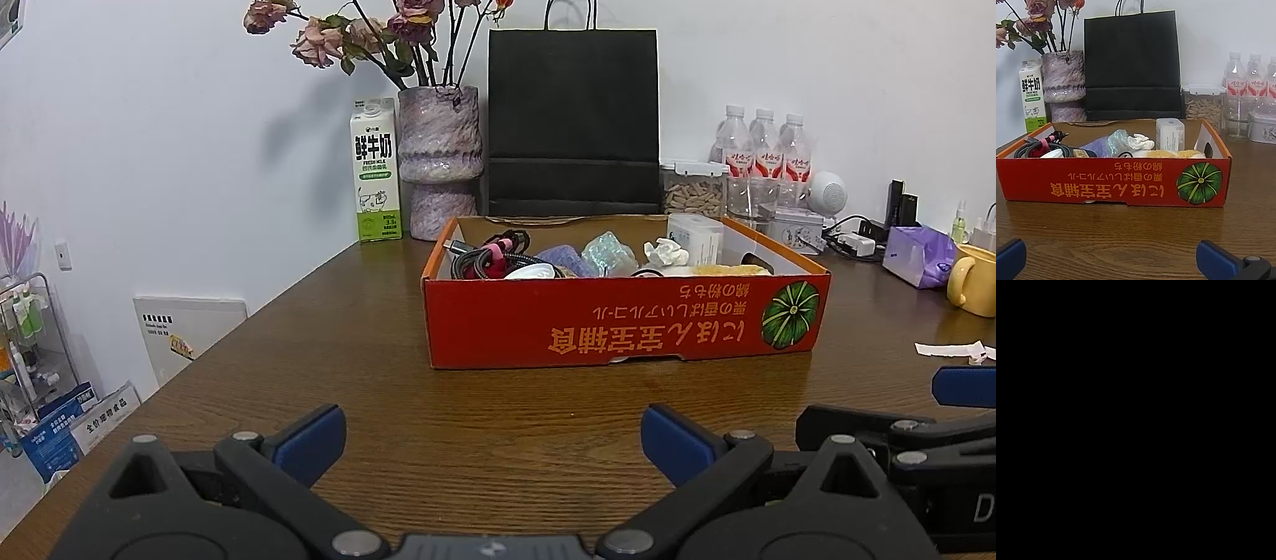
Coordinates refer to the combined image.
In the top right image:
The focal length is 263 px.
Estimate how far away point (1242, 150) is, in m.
0.53
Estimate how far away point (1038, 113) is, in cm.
77.7
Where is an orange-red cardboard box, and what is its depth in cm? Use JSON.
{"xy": [1112, 186], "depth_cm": 34.2}
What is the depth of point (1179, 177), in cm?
32.0
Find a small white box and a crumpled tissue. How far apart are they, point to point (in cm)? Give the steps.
Small white box: at (1170, 134), depth ≈ 41.3 cm
Crumpled tissue: at (1141, 141), depth ≈ 40.2 cm
Gap in the image plane ≈ 5.1 cm
Depth gap = 41.3 − 40.2 = 1.1 cm
Total distance = √(gap in the image plane² + depth gap²) = √(5.1² + 1.1²) = 5.2 cm
